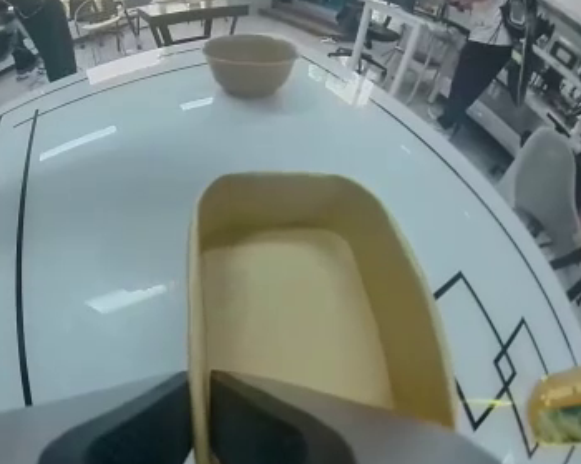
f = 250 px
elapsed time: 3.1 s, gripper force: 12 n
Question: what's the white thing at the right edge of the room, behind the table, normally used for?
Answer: sitting on

Question: what is distance of the container at (311, 310) to the camera
Answer: Approximately 15.8 cm.

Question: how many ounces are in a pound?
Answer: there are 16 ounces in a pound.

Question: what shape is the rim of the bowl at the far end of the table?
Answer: round

Question: Camera-to-point at (160, 352) range?
Answer: Approximately 11.8 cm.

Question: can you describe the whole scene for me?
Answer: a gripper is holding the edge of a yellowish open container over a glossy white table with black line patterns. a bowl sits at the far end of the table, and part of a yellow object shows at the lower right. behind it is a busy room with chairs, shelves and people partly in view.

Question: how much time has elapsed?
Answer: 3.1 s

